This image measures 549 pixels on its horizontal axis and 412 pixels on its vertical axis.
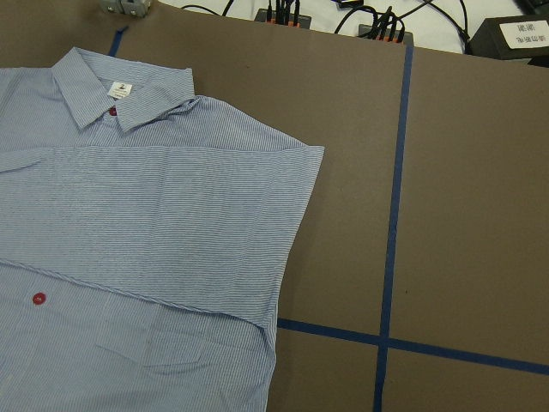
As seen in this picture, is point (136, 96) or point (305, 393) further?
point (136, 96)

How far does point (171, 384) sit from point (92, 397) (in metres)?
0.08

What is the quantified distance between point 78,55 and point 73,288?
30.7cm

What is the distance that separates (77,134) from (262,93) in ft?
0.79

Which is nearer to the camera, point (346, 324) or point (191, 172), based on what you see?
point (346, 324)

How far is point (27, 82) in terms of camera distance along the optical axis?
0.52 m

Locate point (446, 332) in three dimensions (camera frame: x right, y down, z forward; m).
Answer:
(0.185, 0.138, 0.429)

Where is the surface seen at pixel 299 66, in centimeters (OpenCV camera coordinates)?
(3.3, -18.8, 54.0)

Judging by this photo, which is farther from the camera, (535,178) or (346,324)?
(535,178)

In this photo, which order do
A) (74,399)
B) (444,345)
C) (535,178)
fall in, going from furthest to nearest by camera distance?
(535,178) > (444,345) > (74,399)

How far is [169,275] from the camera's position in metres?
0.43

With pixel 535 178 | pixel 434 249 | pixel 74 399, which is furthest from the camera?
pixel 535 178

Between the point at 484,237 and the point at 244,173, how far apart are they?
0.965ft

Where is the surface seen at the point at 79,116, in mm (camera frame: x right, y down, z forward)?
(-247, -111, 498)

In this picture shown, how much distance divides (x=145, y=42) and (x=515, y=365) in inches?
23.58

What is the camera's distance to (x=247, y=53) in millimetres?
544

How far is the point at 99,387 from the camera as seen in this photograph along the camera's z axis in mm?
395

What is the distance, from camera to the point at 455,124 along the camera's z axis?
516 millimetres

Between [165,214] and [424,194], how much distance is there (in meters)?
0.31

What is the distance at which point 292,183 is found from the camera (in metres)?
0.47

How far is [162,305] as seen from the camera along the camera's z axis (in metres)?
0.42

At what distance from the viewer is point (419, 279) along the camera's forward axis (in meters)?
0.45

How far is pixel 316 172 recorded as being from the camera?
1.562 feet
